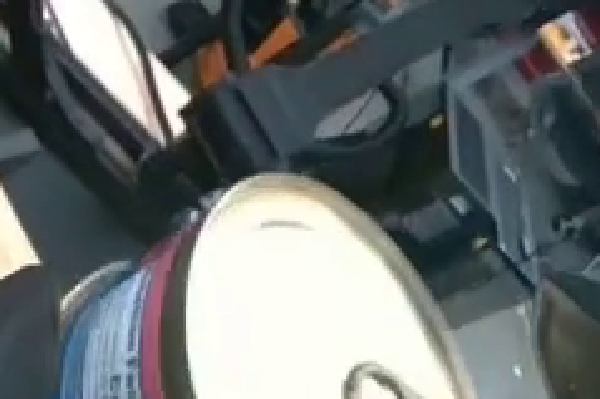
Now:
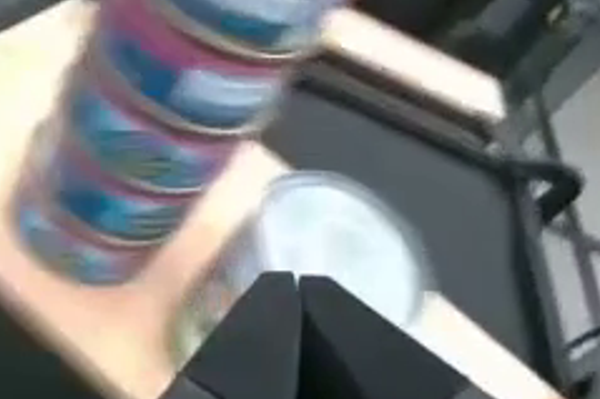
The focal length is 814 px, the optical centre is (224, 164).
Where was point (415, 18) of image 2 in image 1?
[347, 190]
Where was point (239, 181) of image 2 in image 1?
out of view
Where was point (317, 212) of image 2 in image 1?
out of view
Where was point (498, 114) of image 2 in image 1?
hidden
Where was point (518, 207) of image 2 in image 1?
out of view
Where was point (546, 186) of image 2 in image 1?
out of view
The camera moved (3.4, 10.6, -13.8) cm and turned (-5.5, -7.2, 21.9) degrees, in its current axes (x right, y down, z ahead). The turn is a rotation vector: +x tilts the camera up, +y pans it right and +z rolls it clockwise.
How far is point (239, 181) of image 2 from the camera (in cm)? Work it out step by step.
Same point in image 1: out of view, so can't triangulate
Depth by eye ≈ 48.4 cm
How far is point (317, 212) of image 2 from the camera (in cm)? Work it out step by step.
Same point in image 1: out of view, so can't triangulate
Depth by eye ≈ 35.5 cm
